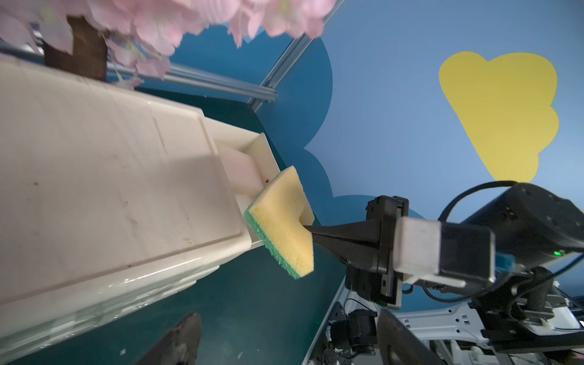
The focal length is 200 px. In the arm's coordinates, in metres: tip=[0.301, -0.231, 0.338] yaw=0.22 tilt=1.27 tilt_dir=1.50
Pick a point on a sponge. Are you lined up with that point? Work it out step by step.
Sponge: at (282, 225)
Spot straight below the gripper: (127, 354)
Error right in the image ≈ 0.021 m
Error up in the image ≈ 0.067 m
Image right, in the arm's axes = (cos(yaw), sin(yaw)) = (cos(0.22), sin(0.22)) = (0.976, 0.218)
Image up, in the arm's axes = (-sin(yaw), cos(yaw)) = (-0.218, 0.976)
Move = error right × image right + error up × image up = 0.021 × (0.976, 0.218) + 0.067 × (-0.218, 0.976) = (0.006, 0.070) m
New position = tip + move = (0.301, -0.231) + (0.006, 0.070) = (0.307, -0.161) m
Distance to move = √(0.006² + 0.070²) = 0.070 m
Lined up (within 0.02 m)? 0.070 ≥ 0.02, so no
